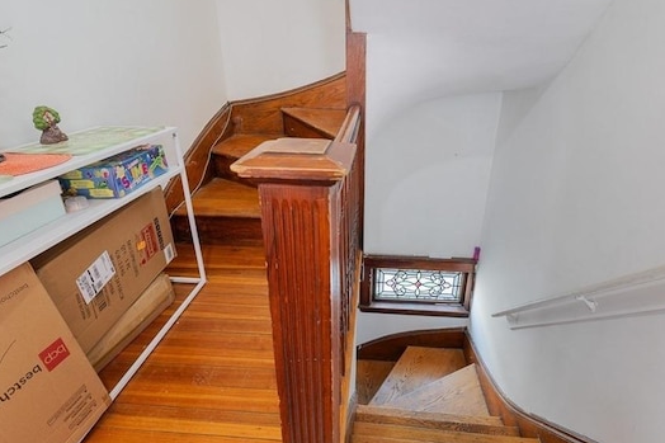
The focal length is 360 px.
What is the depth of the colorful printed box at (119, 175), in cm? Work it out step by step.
Endpoints: (63, 194), (165, 157)
True span ~ 38.4 cm
Span in the image = sqrt((165 - 63)**2 + (194 - 157)**2) = 109 px
Distance from the camera = focal length * true span / span in the image = 360 * 38.4 / 109 = 126.8 cm
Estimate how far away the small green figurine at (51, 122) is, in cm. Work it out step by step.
Endpoints: (42, 105), (55, 143)
True span ~ 14.2 cm
Span in the image = sqrt((55 - 42)**2 + (143 - 105)**2) = 40 px
Distance from the camera = focal length * true span / span in the image = 360 * 14.2 / 40 = 127.8 cm
